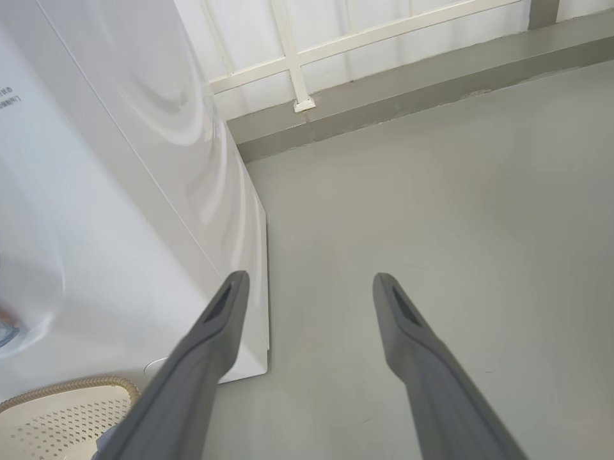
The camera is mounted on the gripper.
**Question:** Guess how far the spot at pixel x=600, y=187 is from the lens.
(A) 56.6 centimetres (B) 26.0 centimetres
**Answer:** (A) 56.6 centimetres

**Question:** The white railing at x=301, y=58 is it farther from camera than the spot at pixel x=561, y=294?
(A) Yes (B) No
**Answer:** (A) Yes

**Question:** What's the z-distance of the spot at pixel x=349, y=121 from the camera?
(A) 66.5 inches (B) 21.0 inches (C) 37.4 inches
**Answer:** (C) 37.4 inches

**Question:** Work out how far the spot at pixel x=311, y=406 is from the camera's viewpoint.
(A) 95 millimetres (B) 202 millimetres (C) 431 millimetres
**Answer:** (C) 431 millimetres

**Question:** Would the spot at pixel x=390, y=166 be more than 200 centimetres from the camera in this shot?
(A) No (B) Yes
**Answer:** (A) No

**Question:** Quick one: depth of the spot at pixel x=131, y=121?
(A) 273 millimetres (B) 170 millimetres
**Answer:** (A) 273 millimetres

